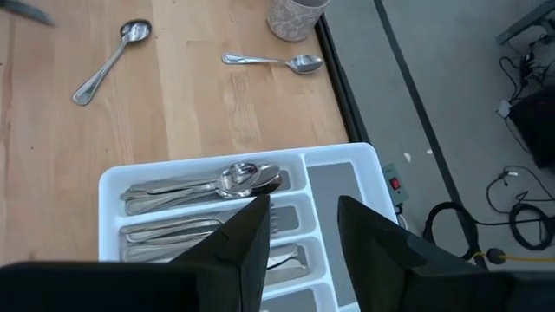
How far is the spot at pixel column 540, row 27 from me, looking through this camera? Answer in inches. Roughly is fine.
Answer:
93 in
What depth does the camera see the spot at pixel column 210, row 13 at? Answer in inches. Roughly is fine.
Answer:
20 in
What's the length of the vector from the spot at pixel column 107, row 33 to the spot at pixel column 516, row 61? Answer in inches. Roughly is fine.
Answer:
116 in
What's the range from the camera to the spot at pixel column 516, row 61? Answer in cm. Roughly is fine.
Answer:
228 cm
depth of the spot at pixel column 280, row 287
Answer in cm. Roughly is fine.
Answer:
37 cm
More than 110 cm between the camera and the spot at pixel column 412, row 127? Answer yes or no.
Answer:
yes
